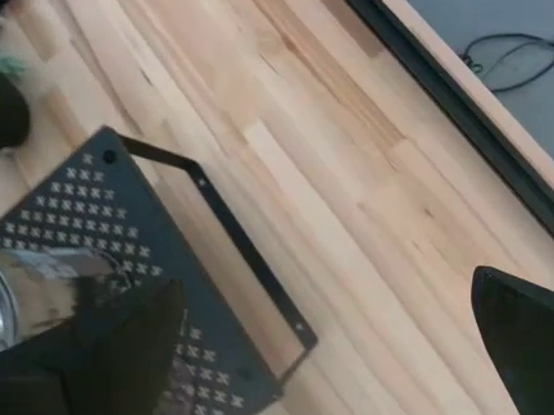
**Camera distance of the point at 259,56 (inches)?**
16.4 inches

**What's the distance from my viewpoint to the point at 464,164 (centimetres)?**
35.5 centimetres

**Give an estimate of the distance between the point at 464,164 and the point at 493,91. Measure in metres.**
0.945 metres

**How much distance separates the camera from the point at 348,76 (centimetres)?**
39.1 centimetres

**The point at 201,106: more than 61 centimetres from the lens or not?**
No

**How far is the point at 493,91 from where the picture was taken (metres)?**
1.139 metres

